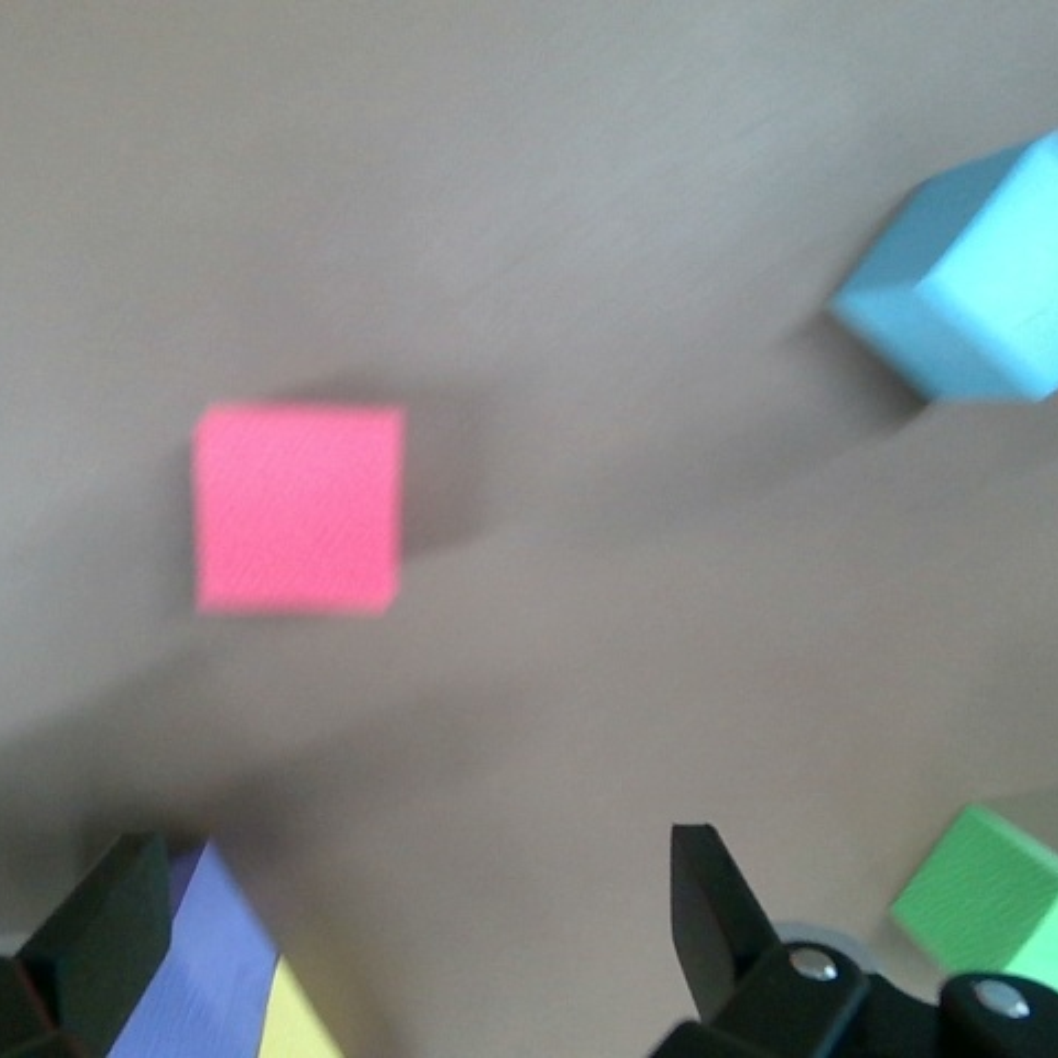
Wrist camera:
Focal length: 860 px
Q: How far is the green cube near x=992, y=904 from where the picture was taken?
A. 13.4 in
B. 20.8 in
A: A.
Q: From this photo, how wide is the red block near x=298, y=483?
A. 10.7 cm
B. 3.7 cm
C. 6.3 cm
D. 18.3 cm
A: C.
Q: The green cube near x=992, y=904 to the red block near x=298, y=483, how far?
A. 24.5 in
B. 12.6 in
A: B.
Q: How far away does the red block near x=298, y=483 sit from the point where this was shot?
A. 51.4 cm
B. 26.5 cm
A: B.
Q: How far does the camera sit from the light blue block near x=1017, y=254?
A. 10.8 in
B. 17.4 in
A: A.
